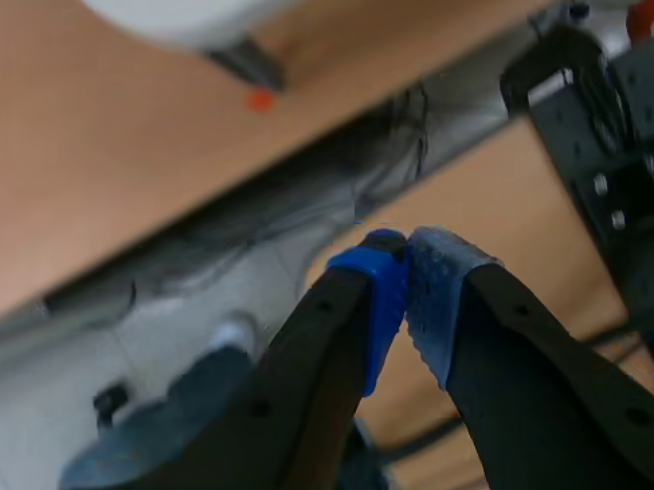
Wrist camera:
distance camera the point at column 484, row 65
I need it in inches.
The depth is 42.4in.
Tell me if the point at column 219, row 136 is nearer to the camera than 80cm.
yes
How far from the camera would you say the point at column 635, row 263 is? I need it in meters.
Around 0.404m.
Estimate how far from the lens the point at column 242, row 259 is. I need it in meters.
I'd say 1.226m.
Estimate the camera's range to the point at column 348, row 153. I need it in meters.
Estimated at 0.615m.
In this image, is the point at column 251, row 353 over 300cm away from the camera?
no
